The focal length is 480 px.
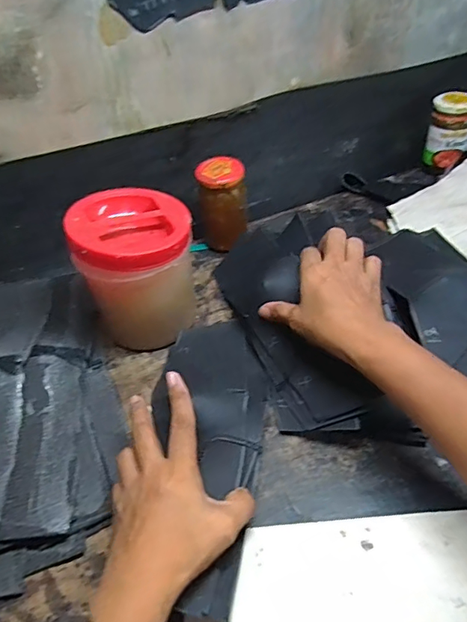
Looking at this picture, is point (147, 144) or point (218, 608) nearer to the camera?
point (218, 608)

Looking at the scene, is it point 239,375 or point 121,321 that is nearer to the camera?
point 239,375

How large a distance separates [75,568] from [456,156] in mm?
721

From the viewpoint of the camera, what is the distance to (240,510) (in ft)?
1.14

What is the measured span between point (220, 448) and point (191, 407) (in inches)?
1.60

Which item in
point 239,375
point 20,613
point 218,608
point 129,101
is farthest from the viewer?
point 129,101

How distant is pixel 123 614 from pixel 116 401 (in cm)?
24.3

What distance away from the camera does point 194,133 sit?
630 mm

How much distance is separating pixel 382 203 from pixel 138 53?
1.271 ft

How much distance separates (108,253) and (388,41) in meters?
0.52

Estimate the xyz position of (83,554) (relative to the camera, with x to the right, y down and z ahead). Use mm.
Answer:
(-121, 196, 390)

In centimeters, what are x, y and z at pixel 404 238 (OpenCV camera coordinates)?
(21.4, -9.1, 60.5)

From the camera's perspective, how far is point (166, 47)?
56.1 centimetres

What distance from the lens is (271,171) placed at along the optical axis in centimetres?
73.3

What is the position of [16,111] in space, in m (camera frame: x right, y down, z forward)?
(-0.244, -0.224, 0.544)

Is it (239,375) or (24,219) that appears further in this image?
(24,219)

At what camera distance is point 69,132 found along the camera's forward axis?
57.9cm

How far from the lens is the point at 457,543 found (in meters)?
0.35

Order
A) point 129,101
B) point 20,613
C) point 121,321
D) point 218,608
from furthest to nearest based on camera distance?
point 129,101
point 121,321
point 20,613
point 218,608

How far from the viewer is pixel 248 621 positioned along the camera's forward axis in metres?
0.33

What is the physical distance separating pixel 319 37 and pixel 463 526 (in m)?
0.59

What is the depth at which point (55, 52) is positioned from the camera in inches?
20.61

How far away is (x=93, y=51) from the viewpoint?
1.759 ft
